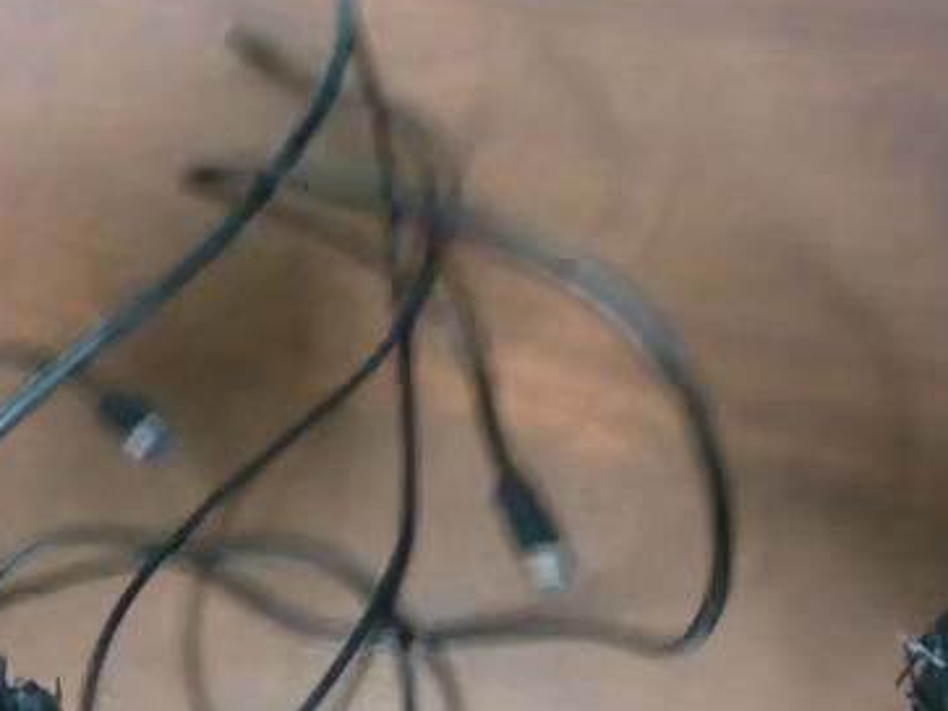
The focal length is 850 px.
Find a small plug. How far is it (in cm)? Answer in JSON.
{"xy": [547, 558], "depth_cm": 30.1}
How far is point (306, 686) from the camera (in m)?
0.306
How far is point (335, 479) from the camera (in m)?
0.331
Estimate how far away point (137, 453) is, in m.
0.358
